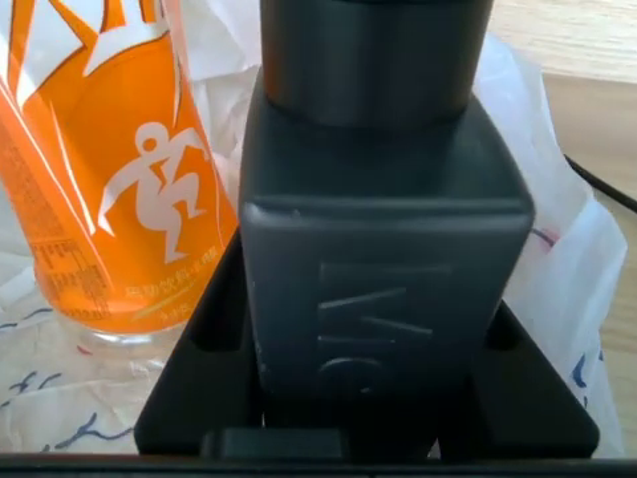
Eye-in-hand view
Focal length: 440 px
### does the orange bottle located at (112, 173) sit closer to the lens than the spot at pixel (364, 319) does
no

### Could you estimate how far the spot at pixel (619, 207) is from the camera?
23.0 cm

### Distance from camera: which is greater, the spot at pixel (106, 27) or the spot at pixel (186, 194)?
the spot at pixel (186, 194)

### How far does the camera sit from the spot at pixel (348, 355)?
6.9 cm

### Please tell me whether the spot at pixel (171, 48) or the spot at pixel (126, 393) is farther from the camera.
the spot at pixel (126, 393)

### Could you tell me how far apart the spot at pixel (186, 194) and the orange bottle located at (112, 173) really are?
2.0 cm

